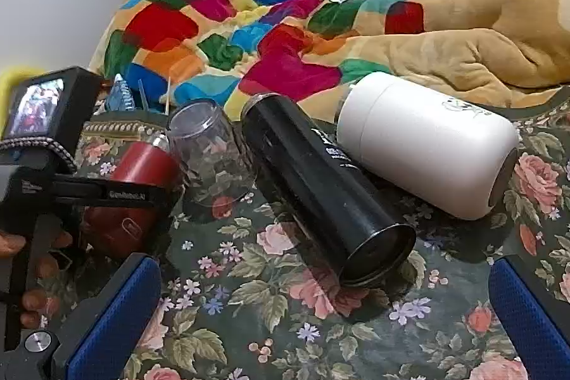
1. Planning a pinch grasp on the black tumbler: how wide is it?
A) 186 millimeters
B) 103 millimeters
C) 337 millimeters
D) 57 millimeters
D)
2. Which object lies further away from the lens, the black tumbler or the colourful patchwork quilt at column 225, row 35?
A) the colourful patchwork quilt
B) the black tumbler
A)
